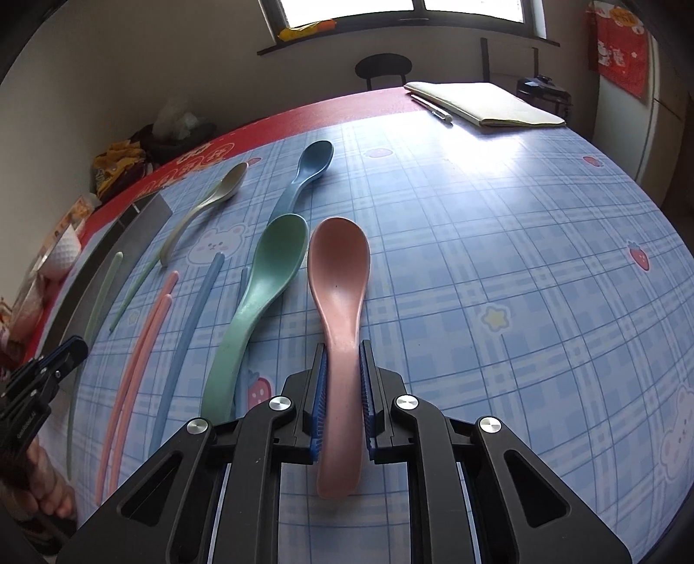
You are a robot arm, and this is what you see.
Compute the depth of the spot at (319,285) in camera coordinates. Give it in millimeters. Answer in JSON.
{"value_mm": 139}
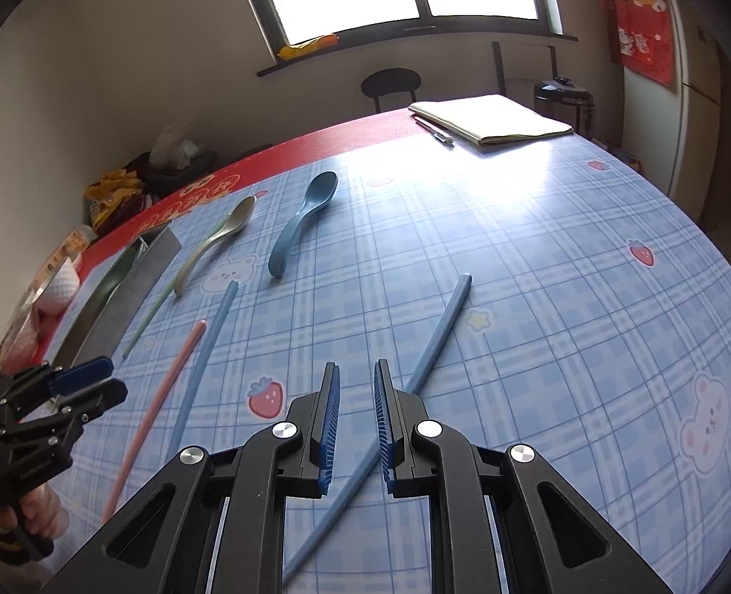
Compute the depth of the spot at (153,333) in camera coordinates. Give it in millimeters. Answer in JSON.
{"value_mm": 242}
